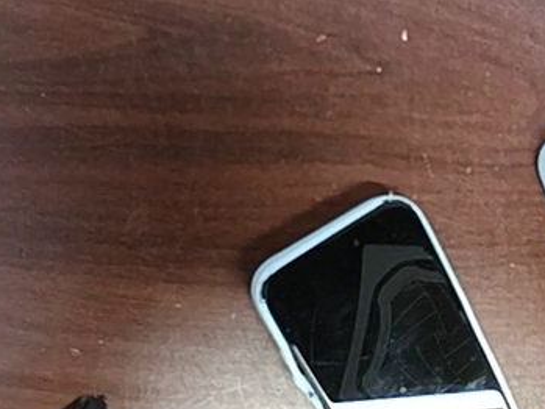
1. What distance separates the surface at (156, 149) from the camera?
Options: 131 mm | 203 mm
203 mm
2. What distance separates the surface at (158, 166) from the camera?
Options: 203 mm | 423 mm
203 mm
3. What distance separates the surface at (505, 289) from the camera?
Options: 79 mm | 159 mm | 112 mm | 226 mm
226 mm
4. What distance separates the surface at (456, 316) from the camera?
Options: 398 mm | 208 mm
208 mm
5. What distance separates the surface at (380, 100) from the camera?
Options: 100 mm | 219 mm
219 mm
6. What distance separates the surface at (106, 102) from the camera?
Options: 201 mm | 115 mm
201 mm
